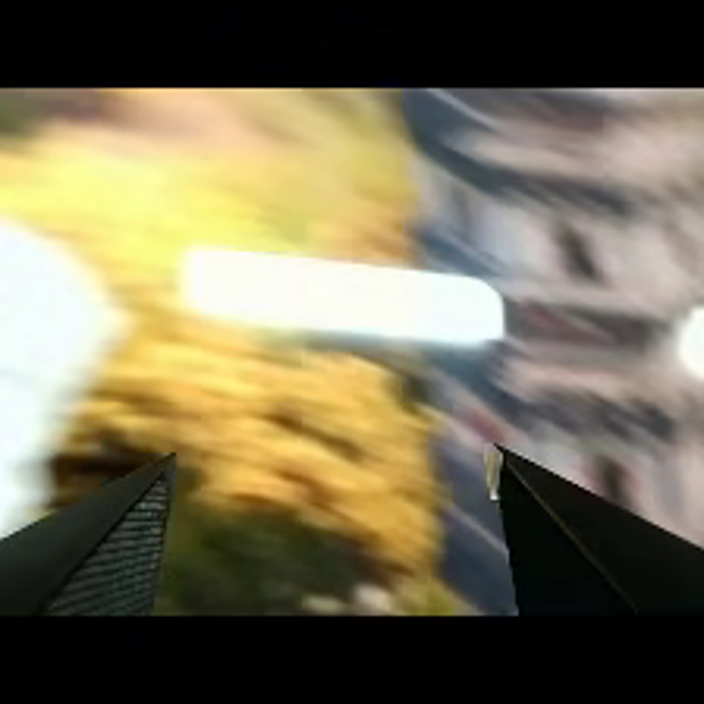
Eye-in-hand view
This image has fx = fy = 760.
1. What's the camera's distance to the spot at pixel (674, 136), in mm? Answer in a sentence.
The spot at pixel (674, 136) appears at a camera distance of 555 mm.
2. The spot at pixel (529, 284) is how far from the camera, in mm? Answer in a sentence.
From the lens, the spot at pixel (529, 284) is about 502 mm away.
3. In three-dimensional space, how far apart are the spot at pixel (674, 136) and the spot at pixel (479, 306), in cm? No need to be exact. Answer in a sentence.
The Euclidean distance from the spot at pixel (674, 136) to the spot at pixel (479, 306) measures 21 cm.
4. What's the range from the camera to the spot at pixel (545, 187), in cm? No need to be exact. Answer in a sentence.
Along the camera's viewing axis, the spot at pixel (545, 187) is 51 cm out.
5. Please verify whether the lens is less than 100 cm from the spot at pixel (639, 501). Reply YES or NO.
YES
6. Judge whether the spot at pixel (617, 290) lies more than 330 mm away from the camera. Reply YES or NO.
YES
